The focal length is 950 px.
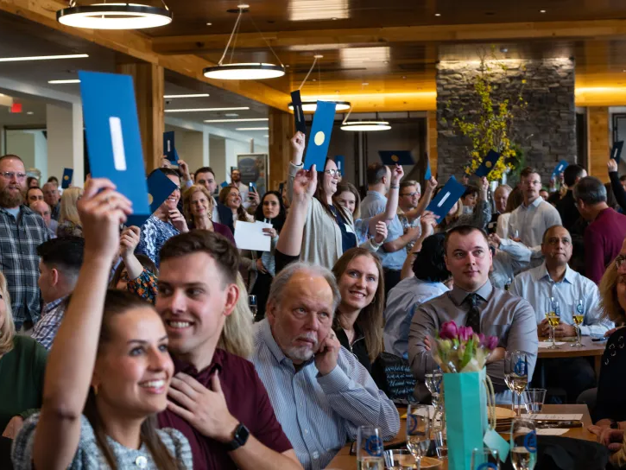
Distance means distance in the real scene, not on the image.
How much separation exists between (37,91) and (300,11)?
7448mm

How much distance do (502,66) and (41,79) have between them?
25.0 feet

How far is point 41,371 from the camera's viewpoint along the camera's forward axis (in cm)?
341

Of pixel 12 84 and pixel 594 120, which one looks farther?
pixel 594 120

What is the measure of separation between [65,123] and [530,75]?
930 cm

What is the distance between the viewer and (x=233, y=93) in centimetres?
1694

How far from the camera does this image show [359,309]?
4019 mm

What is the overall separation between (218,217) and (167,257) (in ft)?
22.2

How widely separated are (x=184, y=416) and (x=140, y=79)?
36.4ft

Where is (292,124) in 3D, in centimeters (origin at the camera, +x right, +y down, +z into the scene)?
(-46, -245, 2119)

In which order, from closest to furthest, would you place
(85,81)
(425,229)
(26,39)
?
(85,81), (425,229), (26,39)

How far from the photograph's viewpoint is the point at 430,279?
5027mm

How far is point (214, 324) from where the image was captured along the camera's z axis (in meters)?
2.42

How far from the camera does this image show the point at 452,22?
1230 centimetres

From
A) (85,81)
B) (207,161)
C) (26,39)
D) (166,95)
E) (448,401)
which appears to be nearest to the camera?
(85,81)

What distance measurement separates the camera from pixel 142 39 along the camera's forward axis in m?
12.5

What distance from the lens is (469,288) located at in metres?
4.38

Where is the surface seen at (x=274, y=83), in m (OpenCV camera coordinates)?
(-0.73, -2.83, 17.80)

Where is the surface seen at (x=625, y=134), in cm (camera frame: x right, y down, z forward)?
(741, -238, 2261)

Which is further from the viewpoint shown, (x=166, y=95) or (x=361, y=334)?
(x=166, y=95)

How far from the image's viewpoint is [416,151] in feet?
73.9

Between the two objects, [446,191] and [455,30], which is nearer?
[446,191]

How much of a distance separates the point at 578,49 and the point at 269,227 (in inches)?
343
